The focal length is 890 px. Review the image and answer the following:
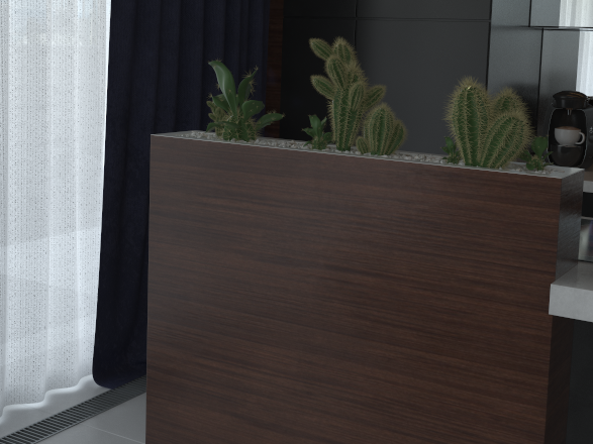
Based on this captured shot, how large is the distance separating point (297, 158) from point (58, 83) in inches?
49.1

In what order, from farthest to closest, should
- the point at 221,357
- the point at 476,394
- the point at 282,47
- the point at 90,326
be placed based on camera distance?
the point at 282,47
the point at 90,326
the point at 221,357
the point at 476,394

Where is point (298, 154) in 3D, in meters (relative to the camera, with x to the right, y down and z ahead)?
(0.00, -0.15, 2.01)

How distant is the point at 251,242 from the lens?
2.12 meters

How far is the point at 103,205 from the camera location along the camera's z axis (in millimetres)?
3100

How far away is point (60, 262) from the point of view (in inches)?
120

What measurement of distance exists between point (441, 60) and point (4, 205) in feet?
5.50

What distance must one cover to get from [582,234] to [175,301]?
40.2 inches

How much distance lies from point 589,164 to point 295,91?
1.25m

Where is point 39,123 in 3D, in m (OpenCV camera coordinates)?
(-0.81, -0.31, 2.84)

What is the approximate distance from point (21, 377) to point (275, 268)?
4.22ft

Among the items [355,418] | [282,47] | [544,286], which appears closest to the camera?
[544,286]

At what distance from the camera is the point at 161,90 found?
327 centimetres

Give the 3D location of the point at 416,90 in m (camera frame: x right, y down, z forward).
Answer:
(0.47, -0.52, 3.47)

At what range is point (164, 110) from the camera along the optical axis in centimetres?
329

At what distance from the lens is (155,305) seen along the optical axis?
230cm

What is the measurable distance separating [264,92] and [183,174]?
172 centimetres

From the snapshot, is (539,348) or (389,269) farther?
(389,269)

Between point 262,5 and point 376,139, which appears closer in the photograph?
point 376,139

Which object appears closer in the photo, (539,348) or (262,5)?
(539,348)

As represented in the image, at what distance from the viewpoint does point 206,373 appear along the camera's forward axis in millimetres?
2246

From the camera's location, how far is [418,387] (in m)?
1.94

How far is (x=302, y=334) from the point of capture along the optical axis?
208 cm
